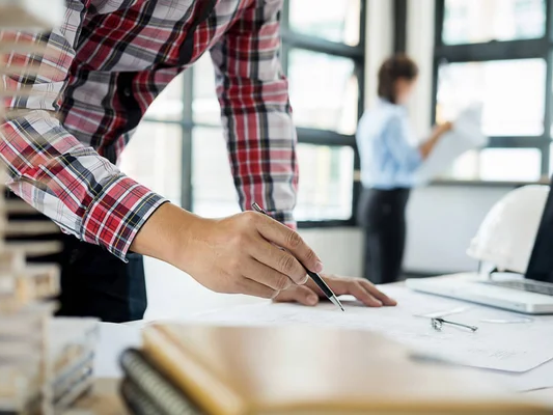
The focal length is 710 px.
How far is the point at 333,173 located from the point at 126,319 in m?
3.71

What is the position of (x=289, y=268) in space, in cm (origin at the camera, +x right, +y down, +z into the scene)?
(2, 7, 86)

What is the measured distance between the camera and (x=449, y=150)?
4.06 meters

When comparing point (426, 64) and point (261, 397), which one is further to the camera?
point (426, 64)

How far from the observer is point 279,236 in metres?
0.84

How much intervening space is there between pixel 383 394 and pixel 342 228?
457 cm

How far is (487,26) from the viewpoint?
4.83 meters

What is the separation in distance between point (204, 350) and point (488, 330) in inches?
26.8

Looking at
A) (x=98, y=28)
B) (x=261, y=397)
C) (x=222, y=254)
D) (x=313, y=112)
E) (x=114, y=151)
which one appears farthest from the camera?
(x=313, y=112)

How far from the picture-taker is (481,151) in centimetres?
480

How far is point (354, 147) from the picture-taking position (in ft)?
16.6

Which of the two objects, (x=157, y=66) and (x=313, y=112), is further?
(x=313, y=112)

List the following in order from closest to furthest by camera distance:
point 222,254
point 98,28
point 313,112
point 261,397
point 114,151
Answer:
point 261,397, point 222,254, point 98,28, point 114,151, point 313,112

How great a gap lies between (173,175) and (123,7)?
2558 millimetres

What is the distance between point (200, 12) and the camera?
1175mm

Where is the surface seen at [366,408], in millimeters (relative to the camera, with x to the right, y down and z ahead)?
(40, 89, 313)

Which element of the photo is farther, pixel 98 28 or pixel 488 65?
pixel 488 65

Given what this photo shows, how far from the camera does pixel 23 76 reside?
2.59 ft

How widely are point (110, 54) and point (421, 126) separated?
422cm

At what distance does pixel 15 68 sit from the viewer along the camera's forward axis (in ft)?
1.28

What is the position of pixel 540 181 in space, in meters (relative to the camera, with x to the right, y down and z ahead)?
(1.55, -0.16, 4.14)

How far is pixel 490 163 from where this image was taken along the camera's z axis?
4775 millimetres

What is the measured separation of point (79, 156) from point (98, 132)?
0.51 metres
